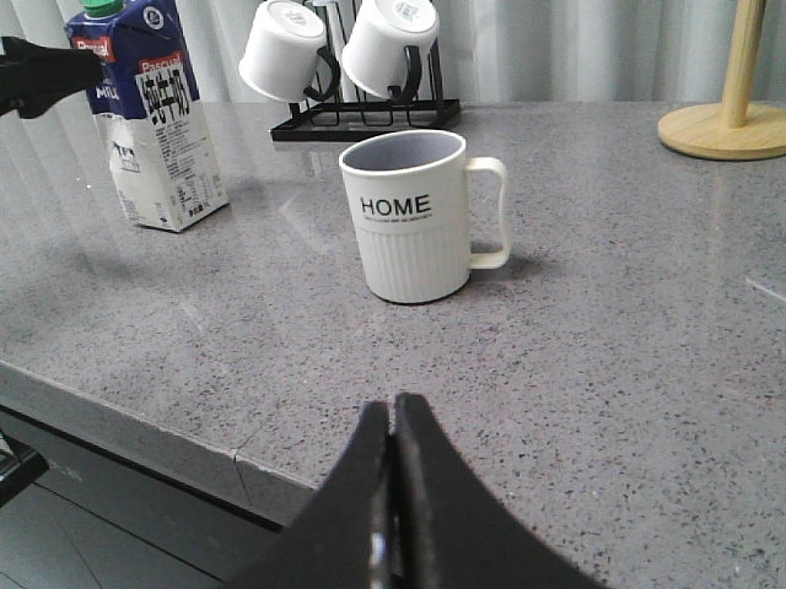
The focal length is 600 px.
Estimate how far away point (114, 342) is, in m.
0.41
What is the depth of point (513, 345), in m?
0.34
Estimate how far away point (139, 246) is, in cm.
56.5
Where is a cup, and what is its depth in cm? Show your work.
Position in the image: (412, 234)
Endpoints: (413, 130), (452, 294)
Size in pixels = sqrt((452 - 413)^2 + (294 - 130)^2) = 169 px
Real size: about 11.0 cm
Depth = focal length * real size / size in pixels = 600 * 11.0 / 169 = 39.1 cm
